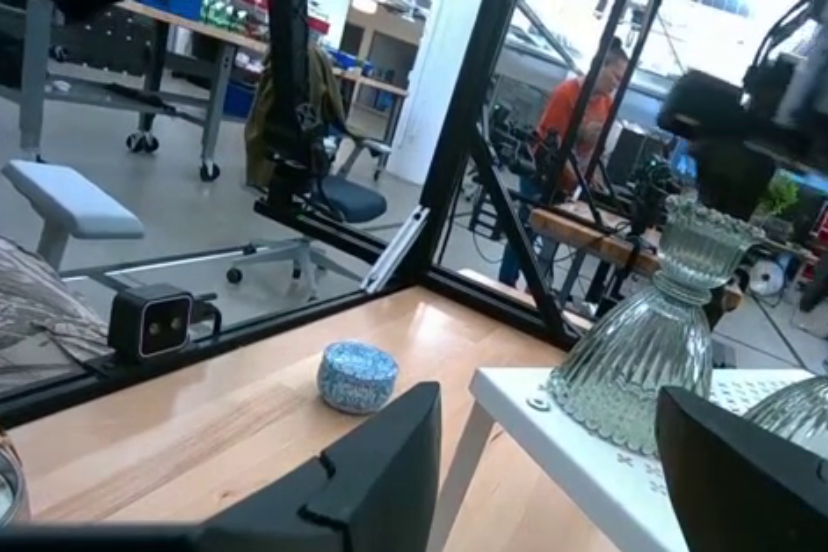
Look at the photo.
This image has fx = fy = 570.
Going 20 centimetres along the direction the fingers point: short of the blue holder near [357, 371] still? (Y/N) Y
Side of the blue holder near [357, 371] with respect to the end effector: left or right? left
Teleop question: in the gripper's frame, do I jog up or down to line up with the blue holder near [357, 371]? down
